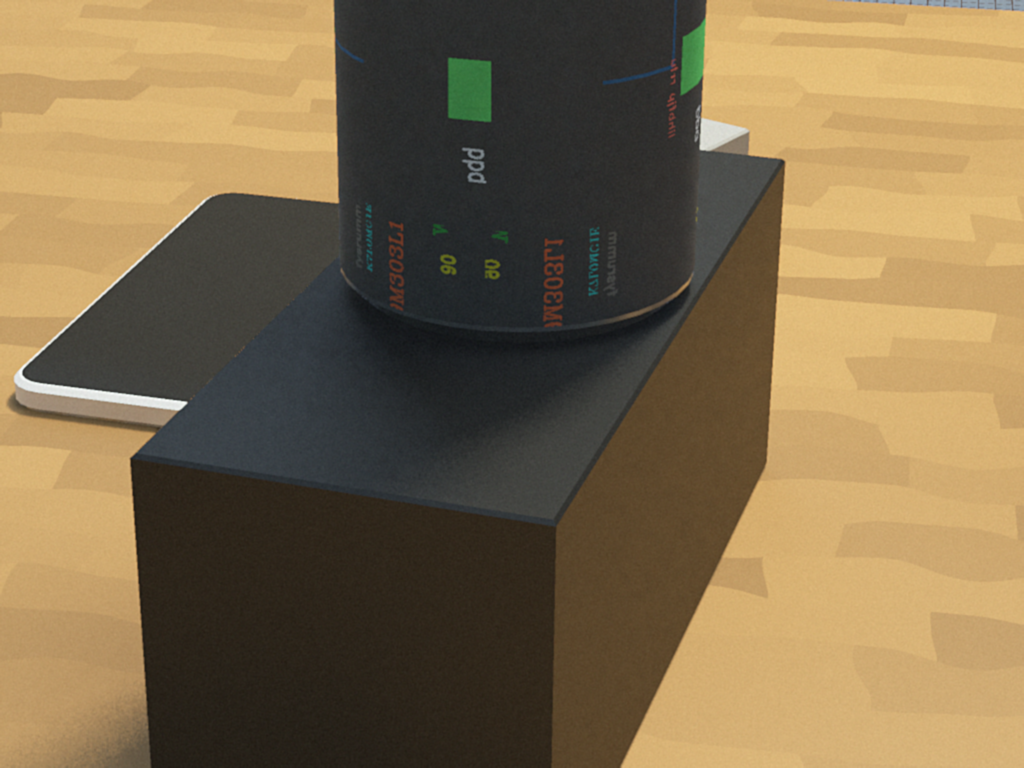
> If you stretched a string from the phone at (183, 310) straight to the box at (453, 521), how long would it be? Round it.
0.28 m.
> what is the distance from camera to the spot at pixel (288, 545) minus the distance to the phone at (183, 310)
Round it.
-0.25 m.
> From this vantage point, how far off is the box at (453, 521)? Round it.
0.40 m.
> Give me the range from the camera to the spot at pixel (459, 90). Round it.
0.43 m.
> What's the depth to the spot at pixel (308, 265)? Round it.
0.69 m.
